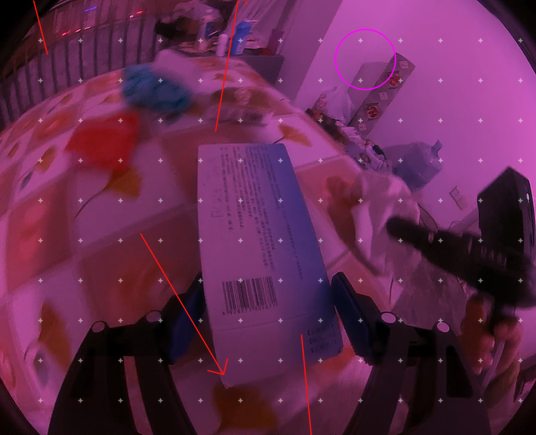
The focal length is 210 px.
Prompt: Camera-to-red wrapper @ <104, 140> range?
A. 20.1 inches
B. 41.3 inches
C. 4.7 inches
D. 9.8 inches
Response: C

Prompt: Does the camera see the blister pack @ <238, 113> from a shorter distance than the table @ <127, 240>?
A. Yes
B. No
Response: B

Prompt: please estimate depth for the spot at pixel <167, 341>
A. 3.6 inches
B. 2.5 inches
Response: B

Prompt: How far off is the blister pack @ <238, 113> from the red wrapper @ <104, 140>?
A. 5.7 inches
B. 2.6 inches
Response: A

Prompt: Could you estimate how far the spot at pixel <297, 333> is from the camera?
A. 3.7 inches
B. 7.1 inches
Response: A

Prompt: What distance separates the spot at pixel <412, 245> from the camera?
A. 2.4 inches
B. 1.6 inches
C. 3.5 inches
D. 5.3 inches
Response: D

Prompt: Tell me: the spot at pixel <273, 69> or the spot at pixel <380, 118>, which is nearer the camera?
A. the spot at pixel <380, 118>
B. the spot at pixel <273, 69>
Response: B

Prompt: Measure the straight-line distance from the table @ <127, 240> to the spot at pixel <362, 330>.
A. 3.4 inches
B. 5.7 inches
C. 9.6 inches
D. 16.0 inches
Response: B

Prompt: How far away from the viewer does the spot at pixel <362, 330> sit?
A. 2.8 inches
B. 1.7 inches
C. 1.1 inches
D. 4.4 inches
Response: A

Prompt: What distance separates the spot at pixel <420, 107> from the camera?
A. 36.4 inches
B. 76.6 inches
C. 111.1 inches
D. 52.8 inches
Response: A

